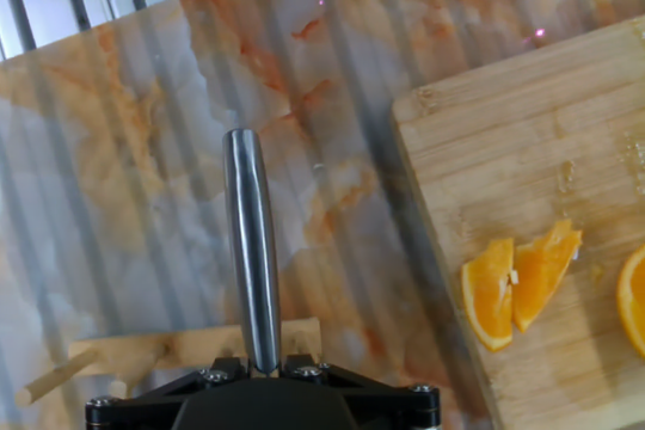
Would rotating the camera to the right push the orange seen at (545, 256) further from the centre of view?
Answer:
No
Swinging the camera to the left, is the orange seen at (545, 256) lost from view later or earlier than the middle of the current shot?
Answer:
Earlier
